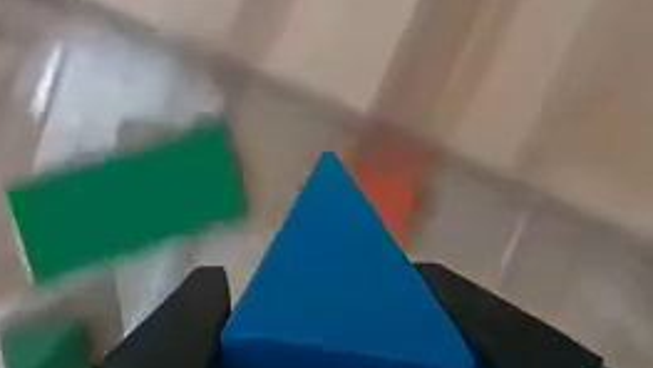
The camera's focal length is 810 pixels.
(1) Say the depth of the point at (120, 43). Tell me briefly.
Solution: I'd say 0.240 m.
(2) Can you measure the point at (383, 68) to the point at (525, 172)? Tell me briefly.
Solution: About 0.055 m, straight-line.
(3) Say the depth of the point at (445, 254). Tell me briefly.
Solution: Roughly 0.259 m.
(4) What depth does the camera see the point at (383, 68) at? Tell me briefly.
Solution: About 0.249 m from the camera.
(5) please estimate depth for the point at (549, 220)
Tell me briefly.
Solution: Roughly 0.261 m from the viewpoint.
(6) What's the depth of the point at (433, 93) in this frame? Tell me briefly.
Solution: Approximately 0.251 m.
